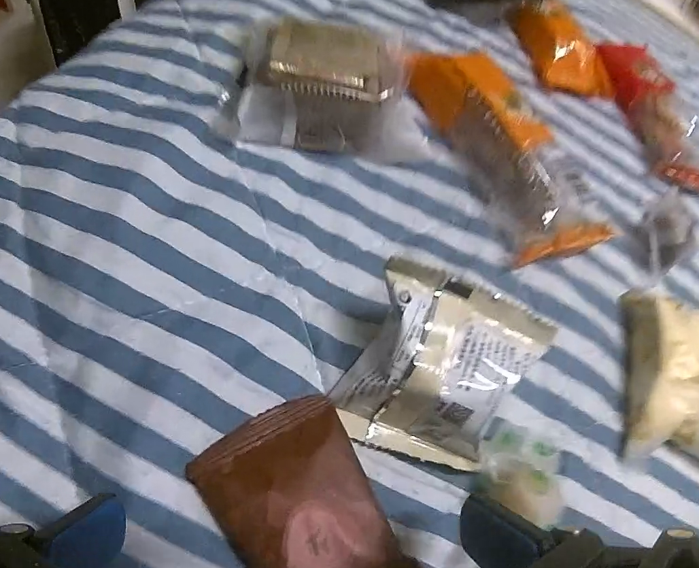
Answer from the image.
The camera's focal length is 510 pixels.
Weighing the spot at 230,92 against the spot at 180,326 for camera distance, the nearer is the spot at 180,326.
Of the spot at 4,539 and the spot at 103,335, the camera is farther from the spot at 103,335.
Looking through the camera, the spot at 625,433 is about 21 cm away.
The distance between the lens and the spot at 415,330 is 17 cm.
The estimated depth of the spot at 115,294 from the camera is 17 cm.
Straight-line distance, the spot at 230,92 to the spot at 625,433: 25 cm.
